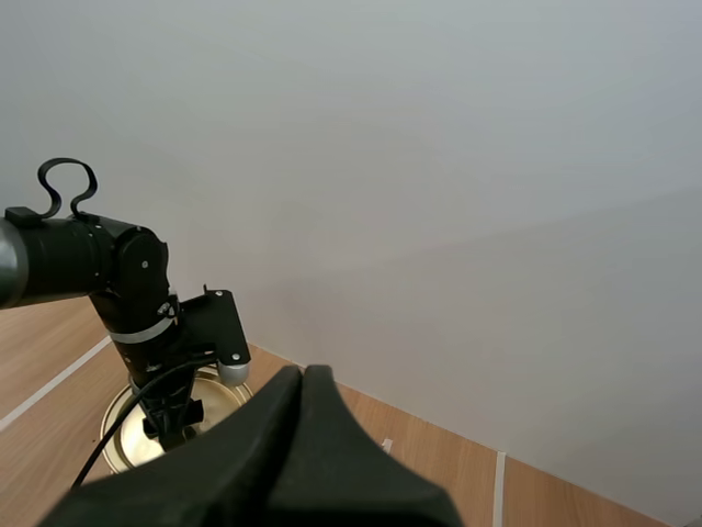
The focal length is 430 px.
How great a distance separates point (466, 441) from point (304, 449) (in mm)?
634

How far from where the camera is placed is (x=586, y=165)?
15.53 inches

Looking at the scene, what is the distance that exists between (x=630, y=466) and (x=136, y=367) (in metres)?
0.617

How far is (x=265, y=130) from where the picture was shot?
48.9 centimetres

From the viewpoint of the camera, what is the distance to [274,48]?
1.429ft

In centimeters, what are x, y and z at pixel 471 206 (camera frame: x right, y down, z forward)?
(12.5, -6.5, 45.5)

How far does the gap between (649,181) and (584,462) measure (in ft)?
1.333

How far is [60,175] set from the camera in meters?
0.650

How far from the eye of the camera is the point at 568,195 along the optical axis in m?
0.415

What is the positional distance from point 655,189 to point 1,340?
83.6 centimetres

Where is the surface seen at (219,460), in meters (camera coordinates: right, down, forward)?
(-0.020, 0.029, 0.063)

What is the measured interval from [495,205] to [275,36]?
0.284 m

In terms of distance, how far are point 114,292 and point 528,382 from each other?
484mm

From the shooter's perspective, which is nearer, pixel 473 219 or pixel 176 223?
pixel 473 219

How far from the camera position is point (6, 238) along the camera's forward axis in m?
0.252

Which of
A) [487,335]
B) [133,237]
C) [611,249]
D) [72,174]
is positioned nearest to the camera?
[133,237]

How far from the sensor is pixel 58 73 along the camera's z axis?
547 mm

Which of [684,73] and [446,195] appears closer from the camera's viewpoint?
[684,73]

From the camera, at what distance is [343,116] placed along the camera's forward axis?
0.449 metres

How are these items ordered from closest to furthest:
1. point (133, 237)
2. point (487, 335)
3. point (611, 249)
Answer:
point (133, 237), point (611, 249), point (487, 335)

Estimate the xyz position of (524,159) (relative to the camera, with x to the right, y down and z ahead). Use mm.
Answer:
(166, -105, 411)

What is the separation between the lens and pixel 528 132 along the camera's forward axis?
0.397 m

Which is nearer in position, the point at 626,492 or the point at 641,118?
the point at 641,118
